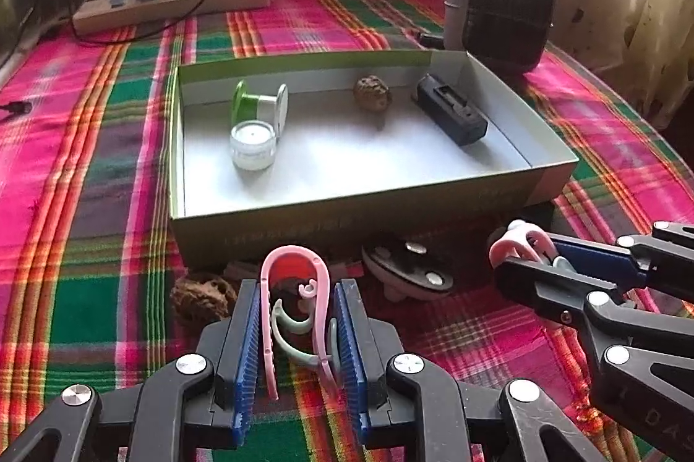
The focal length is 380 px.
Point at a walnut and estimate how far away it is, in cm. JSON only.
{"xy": [371, 91], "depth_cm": 25.7}
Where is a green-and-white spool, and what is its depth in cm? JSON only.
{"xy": [260, 104], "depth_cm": 23.4}
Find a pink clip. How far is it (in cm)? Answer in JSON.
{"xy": [294, 267], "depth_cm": 12.2}
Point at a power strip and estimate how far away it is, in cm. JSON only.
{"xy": [173, 2], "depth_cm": 40.6}
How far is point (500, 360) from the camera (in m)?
0.147
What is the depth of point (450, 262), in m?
0.185
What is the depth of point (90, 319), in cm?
15.4
